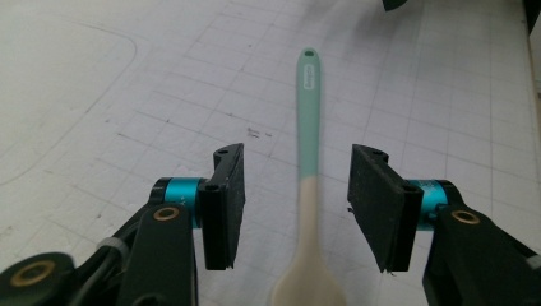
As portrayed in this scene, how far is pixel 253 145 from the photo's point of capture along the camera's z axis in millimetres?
164

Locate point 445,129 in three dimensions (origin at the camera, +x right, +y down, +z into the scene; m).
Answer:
(0.108, -0.014, 0.168)

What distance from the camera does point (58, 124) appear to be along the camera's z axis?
0.18 metres

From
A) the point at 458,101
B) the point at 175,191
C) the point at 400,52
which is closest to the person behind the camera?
the point at 175,191

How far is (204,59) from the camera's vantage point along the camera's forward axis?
206 mm

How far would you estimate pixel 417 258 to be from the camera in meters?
0.13

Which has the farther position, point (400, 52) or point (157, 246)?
point (400, 52)

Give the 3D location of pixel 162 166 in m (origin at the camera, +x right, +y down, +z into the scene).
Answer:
(-0.061, 0.008, 0.158)

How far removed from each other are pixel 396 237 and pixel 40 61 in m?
0.27

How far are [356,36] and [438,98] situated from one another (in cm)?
7.9

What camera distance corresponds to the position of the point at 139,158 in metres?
0.16

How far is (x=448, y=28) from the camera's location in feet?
0.73

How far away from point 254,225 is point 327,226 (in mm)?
36

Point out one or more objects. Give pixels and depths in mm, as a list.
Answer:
- teal handle (308, 109): 178 mm

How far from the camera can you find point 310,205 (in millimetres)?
144

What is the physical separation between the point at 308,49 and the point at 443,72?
9.8 centimetres

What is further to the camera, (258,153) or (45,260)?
(258,153)

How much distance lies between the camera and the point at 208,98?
18.5 centimetres
